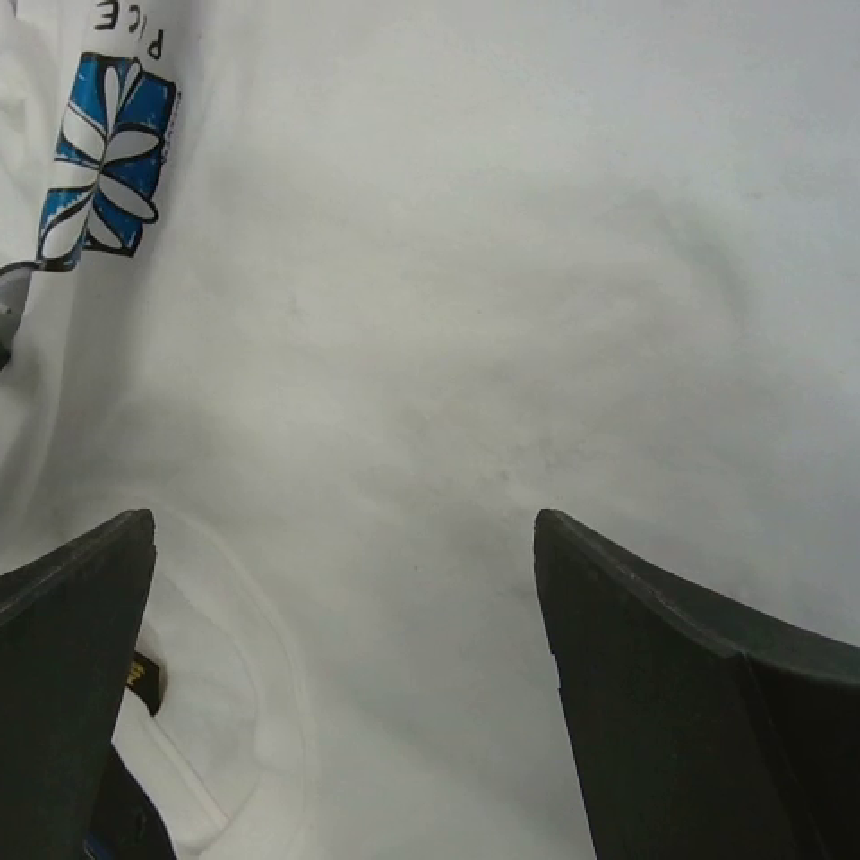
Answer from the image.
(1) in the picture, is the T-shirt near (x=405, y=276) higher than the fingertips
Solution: Yes.
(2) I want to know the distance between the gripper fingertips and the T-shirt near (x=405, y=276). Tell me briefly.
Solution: Around 0.093 m, I'd say.
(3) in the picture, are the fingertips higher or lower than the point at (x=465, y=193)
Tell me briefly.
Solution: The fingertips are lower in the picture.
